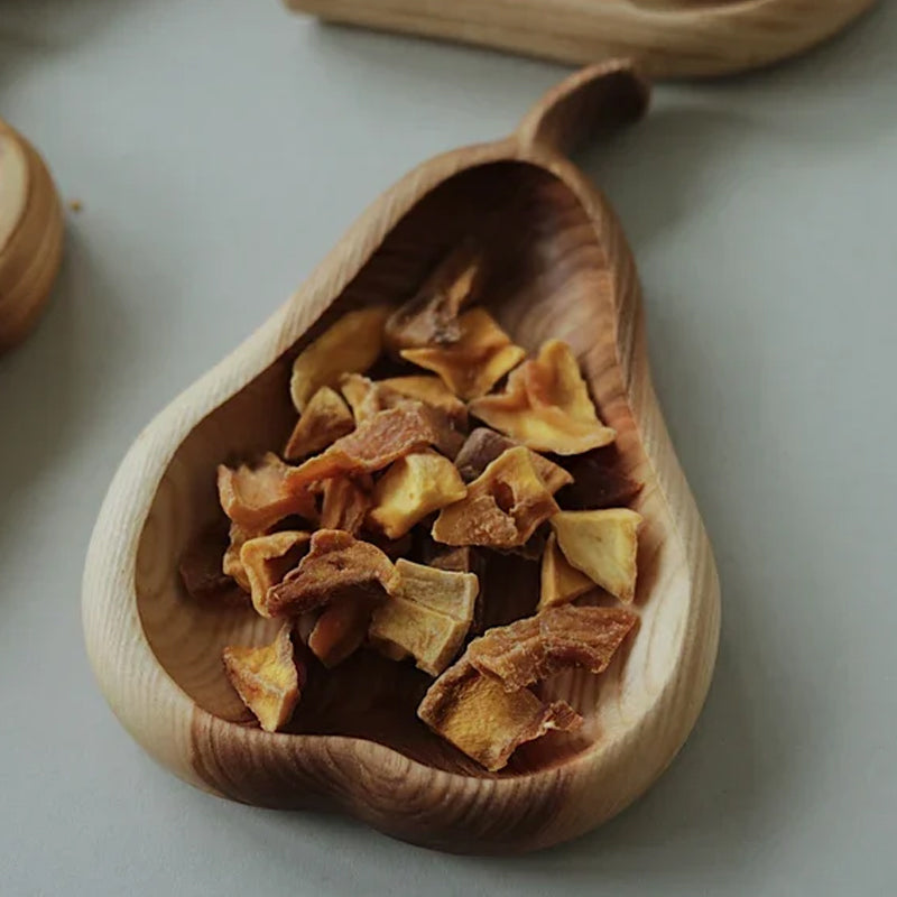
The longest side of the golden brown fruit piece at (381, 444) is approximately 0.04 m.
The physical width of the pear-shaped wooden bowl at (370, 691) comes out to 0.13 m.
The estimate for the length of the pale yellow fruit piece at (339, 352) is 0.03 m.
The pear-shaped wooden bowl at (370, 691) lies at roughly 0.41 m from the camera.
